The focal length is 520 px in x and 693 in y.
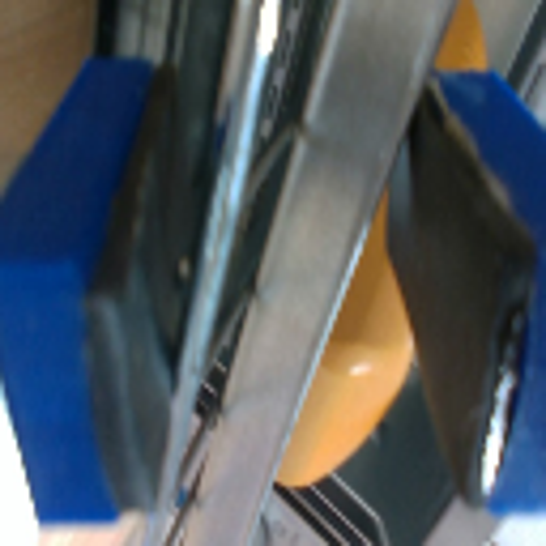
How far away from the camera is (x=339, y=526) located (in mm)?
266

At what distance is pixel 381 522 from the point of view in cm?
26.0

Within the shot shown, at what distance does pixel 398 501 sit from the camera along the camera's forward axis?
256mm

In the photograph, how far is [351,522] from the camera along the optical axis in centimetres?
26.4

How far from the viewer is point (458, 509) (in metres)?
0.23
